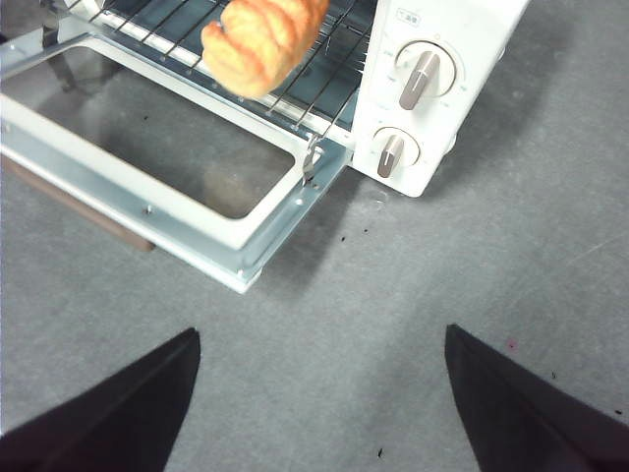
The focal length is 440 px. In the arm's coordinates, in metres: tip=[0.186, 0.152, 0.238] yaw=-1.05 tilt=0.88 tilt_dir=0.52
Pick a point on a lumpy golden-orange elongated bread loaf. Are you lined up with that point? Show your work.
Lumpy golden-orange elongated bread loaf: at (260, 38)
Spot straight below the gripper: (316, 429)
Offset right in the image ≈ -0.044 m
Offset up in the image ≈ 0.231 m
Image right, in the arm's axes = (cos(yaw), sin(yaw)) = (cos(-1.05), sin(-1.05)) = (0.498, -0.867)
Image up, in the arm's axes = (-sin(yaw), cos(yaw)) = (0.867, 0.498)
Move = offset right × image right + offset up × image up = -0.044 × (0.498, -0.867) + 0.231 × (0.867, 0.498) = (0.178, 0.153) m
New position = tip + move = (0.186, 0.152) + (0.178, 0.153) = (0.364, 0.305) m
Distance to move = √(0.178² + 0.153²) = 0.235 m
Lined up (within 0.02 m)? 0.235 ≥ 0.02, so no
